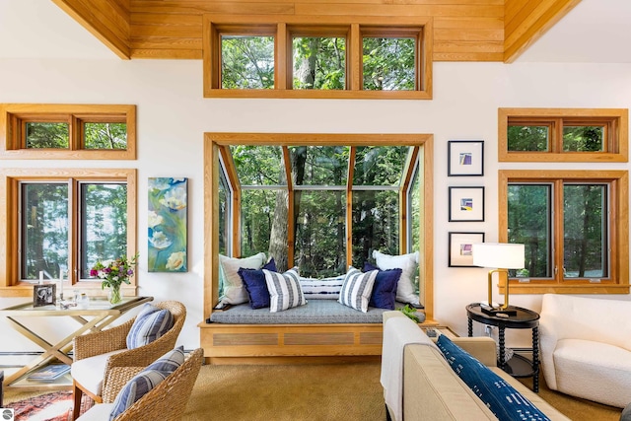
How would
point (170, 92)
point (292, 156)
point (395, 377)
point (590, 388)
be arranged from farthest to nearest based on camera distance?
1. point (292, 156)
2. point (170, 92)
3. point (590, 388)
4. point (395, 377)

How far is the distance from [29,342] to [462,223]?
4443 mm

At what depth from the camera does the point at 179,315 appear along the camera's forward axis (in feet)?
7.88

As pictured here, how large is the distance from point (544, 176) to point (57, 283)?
5.02 m

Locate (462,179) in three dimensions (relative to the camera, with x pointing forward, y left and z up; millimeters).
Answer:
(3178, -1490, 309)

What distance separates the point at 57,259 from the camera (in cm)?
321

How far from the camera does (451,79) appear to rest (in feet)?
10.5

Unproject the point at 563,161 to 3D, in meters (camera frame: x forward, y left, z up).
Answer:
(3.16, -2.49, 0.50)

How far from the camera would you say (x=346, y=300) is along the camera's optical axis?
326 centimetres

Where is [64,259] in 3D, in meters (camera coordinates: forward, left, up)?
(3.21, 2.56, -0.50)

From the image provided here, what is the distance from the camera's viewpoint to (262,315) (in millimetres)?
3018

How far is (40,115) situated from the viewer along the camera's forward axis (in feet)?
10.4

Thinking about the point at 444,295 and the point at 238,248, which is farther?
the point at 238,248

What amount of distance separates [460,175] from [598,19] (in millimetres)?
1573

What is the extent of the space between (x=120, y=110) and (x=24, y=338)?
242 cm

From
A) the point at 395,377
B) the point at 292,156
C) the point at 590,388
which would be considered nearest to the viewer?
the point at 395,377

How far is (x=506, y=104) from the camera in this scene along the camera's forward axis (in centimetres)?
320

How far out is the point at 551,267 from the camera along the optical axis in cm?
329

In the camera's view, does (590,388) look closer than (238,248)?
Yes

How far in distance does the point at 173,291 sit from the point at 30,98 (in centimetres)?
235

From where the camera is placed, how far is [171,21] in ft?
10.3

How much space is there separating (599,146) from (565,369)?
234cm

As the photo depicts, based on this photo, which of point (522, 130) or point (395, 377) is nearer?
point (395, 377)
